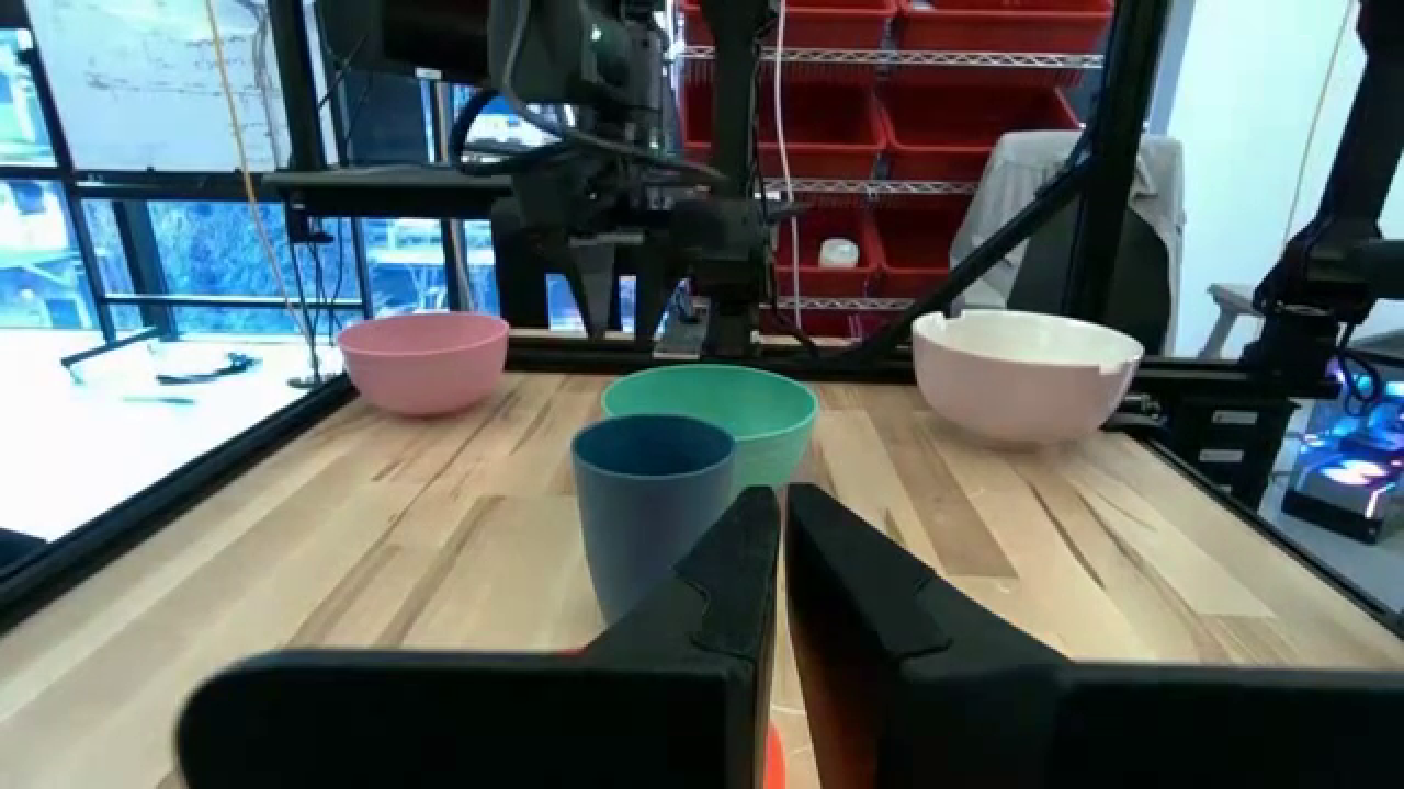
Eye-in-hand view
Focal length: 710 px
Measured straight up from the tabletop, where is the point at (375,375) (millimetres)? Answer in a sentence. Measured up from the tabletop, the point at (375,375) is at 52 millimeters.
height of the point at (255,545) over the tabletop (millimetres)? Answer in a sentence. Measured up from the tabletop, the point at (255,545) is at 0 millimeters.
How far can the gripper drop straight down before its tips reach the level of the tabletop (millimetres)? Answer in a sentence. The fingertips are 187 millimeters off the tabletop.
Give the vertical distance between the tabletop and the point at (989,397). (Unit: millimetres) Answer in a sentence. The point at (989,397) is 53 millimeters above the tabletop.
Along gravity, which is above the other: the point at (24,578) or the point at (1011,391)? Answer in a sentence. The one that's higher is the point at (1011,391).
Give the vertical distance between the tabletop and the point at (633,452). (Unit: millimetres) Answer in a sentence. The point at (633,452) is 91 millimeters above the tabletop.
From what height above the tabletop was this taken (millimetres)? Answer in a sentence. The camera is 244 millimeters above the tabletop.
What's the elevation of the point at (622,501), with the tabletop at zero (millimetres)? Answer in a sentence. Measured up from the tabletop, the point at (622,501) is at 98 millimeters.
